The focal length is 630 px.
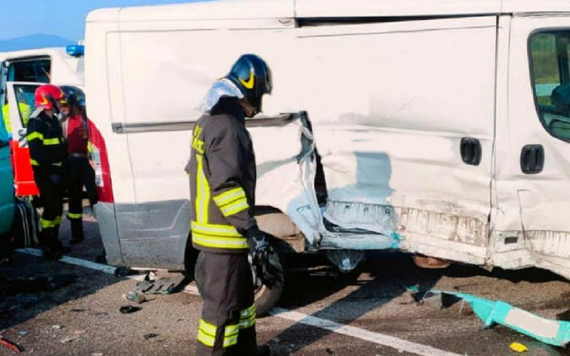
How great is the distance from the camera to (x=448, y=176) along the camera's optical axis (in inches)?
172

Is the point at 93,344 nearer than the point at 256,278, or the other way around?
the point at 256,278

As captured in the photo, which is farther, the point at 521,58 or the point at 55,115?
the point at 55,115

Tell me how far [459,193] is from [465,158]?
0.26 m

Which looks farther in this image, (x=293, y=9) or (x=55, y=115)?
(x=55, y=115)

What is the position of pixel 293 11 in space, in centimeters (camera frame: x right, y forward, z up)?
(6, 439, 115)

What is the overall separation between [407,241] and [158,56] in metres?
2.20

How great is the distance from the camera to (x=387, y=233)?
15.0 ft

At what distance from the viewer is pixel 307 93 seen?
450 cm

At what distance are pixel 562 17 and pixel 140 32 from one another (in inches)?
111

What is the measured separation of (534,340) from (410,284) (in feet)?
4.28

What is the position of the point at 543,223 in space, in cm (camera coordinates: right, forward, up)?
(172, 422, -31)

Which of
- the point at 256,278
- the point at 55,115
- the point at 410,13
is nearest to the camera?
the point at 256,278

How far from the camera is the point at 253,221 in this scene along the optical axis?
10.8 feet

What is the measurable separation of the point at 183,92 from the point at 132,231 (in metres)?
1.06

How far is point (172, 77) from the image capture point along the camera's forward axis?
14.5 feet

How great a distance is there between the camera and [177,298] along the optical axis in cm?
521

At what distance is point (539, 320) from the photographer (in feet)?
13.5

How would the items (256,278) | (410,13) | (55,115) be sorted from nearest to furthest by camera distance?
1. (256,278)
2. (410,13)
3. (55,115)

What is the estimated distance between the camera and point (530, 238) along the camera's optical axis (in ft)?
14.0

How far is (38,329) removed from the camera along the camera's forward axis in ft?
15.4

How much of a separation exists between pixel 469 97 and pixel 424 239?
105 centimetres

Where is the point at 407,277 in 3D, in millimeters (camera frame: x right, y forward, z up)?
(1063, 5484, -860)
